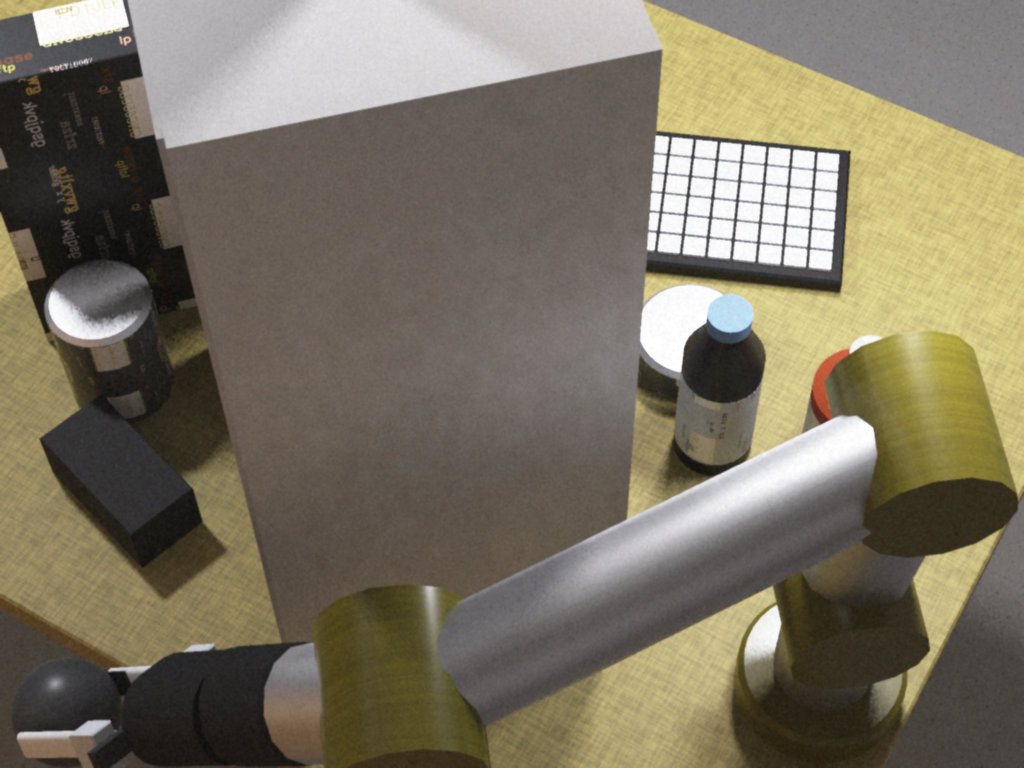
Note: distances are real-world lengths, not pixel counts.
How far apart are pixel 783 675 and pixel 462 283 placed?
16.58 inches

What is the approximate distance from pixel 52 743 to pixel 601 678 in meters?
0.370

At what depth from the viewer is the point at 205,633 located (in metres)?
1.367

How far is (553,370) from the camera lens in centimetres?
109.3

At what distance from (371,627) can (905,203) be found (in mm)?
706

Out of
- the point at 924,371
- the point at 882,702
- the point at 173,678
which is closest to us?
the point at 924,371

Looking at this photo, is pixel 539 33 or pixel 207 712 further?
pixel 207 712

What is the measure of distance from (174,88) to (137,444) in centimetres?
54.6

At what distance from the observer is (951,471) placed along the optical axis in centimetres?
102.4

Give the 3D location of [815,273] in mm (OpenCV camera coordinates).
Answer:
(228, -83, 1507)

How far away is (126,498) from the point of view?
1369 mm

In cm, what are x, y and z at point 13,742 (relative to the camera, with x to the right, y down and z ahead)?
(-50.4, 36.2, 203.1)

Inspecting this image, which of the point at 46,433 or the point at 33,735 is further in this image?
the point at 46,433

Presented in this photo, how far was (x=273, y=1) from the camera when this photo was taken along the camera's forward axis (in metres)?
0.914

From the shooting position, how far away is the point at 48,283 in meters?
1.443

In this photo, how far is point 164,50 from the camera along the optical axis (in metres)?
0.898

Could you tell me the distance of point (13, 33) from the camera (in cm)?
128.9
